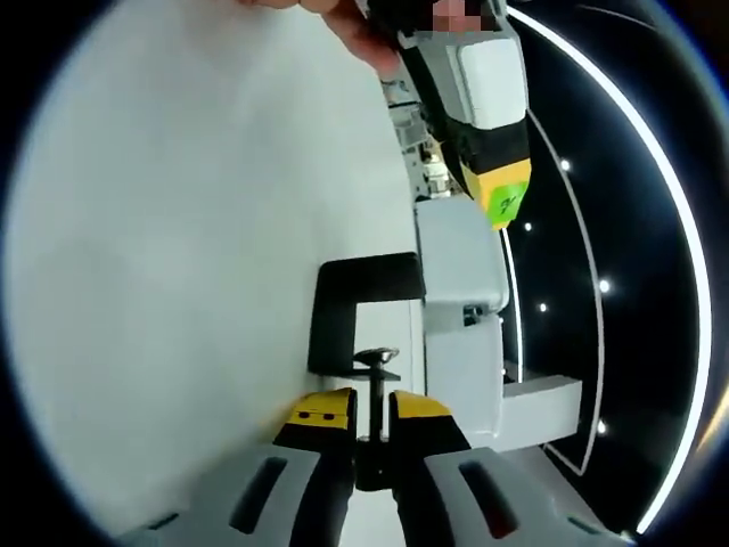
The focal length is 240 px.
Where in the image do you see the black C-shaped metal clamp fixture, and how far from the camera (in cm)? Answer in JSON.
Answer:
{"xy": [335, 310], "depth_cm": 12.0}

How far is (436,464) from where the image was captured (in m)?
0.047

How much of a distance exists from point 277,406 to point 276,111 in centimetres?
13.0

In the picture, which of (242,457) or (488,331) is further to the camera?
(488,331)

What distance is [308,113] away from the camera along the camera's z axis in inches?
4.76

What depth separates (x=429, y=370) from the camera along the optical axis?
2.277ft

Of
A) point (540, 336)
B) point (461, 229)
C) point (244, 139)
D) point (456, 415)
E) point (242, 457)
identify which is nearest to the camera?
point (242, 457)

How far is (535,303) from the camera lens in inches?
150.52

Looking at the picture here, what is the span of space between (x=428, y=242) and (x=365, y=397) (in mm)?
675

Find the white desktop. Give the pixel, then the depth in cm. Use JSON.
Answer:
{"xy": [171, 285], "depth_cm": 4.3}

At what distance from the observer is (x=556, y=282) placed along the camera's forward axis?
122.89 inches

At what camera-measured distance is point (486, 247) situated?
0.694 m

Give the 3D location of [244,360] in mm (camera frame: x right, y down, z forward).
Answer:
(-42, 28, 65)

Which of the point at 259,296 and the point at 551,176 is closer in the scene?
the point at 259,296

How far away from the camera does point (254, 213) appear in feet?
0.256

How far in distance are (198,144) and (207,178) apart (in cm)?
1.2

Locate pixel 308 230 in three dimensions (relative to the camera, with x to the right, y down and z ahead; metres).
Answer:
(-0.034, -0.022, 0.117)

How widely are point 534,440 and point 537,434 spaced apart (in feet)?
0.276

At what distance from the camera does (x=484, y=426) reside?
1.865ft
